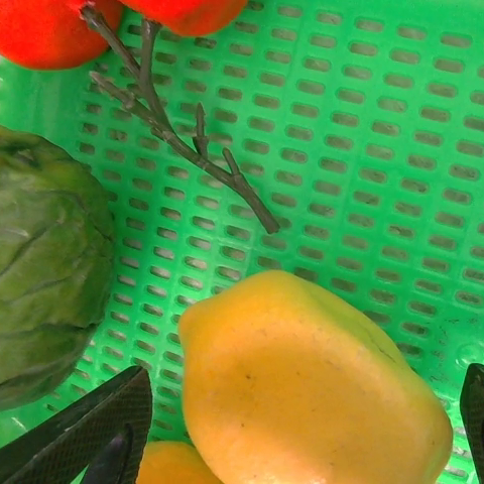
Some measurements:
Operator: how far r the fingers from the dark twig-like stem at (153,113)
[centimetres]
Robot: 8.5 cm
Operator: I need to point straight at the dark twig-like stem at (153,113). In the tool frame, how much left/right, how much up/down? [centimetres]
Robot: left: 4.3 cm / up: 5.7 cm
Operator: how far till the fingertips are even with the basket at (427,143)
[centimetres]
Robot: 3.8 cm
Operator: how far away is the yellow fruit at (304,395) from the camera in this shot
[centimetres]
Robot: 8.1 cm
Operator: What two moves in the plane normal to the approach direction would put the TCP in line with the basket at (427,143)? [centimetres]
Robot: right: 3.3 cm / up: 5.0 cm
